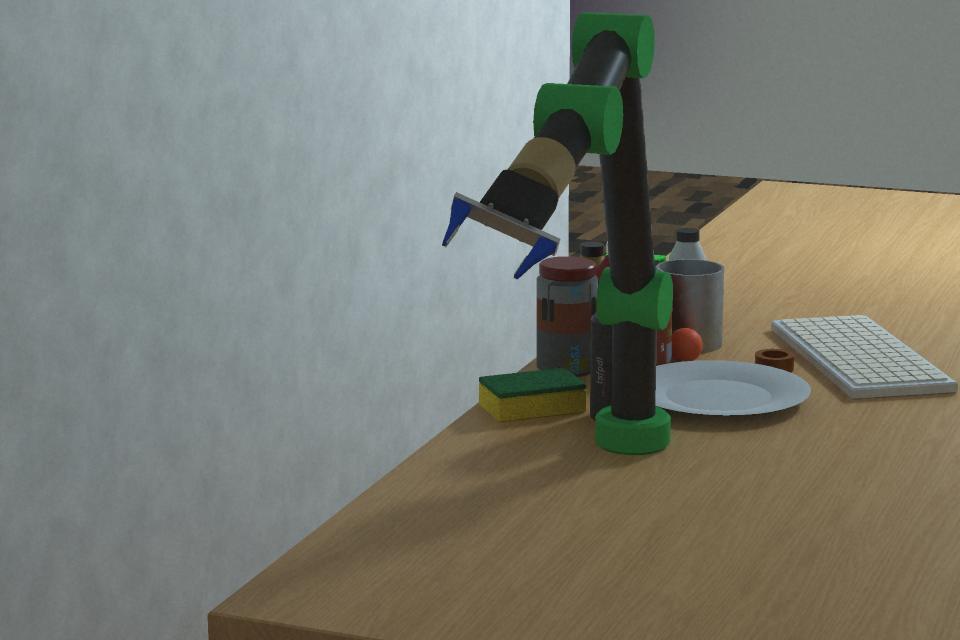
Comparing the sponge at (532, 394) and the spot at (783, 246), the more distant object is the spot at (783, 246).
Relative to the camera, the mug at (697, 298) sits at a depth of 261cm.
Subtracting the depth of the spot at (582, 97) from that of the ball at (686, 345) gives 65cm.
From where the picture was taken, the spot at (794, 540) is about 203cm away.
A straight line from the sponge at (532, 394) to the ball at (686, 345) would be 28cm long.
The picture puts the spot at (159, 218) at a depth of 244cm.
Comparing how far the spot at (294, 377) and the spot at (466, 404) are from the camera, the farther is the spot at (466, 404).
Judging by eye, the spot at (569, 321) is 251cm from the camera.
